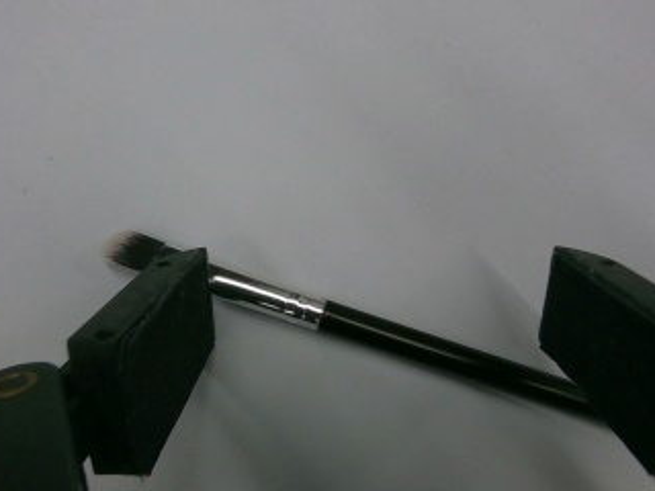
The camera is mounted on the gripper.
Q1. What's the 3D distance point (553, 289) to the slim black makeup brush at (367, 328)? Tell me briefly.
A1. ~1.6 in

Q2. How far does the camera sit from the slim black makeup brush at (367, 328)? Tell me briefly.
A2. About 4.1 in.

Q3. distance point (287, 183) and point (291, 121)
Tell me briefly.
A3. Straight line: 0.7 in.

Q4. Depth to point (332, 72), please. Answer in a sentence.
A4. Its depth is about 5.1 in.

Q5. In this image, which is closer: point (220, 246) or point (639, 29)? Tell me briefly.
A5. Looks like point (220, 246).

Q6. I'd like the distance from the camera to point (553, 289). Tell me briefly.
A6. About 3.4 in.

